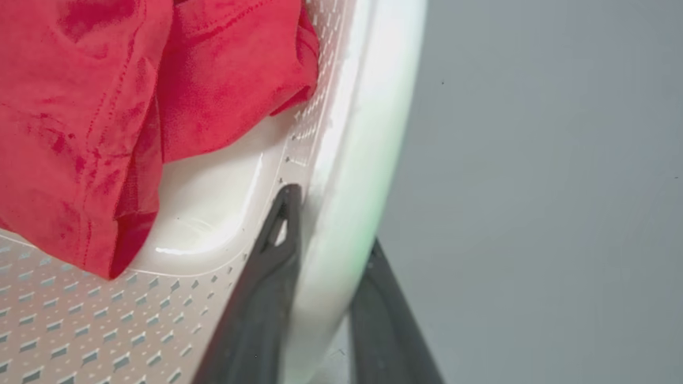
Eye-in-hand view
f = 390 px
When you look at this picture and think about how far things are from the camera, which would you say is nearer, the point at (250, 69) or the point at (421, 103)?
The point at (250, 69)

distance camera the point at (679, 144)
447 millimeters

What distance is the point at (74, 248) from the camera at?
202 millimeters

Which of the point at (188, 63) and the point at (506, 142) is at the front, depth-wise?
The point at (188, 63)

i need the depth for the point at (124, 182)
189 millimeters

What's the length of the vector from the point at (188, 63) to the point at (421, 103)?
272 millimeters

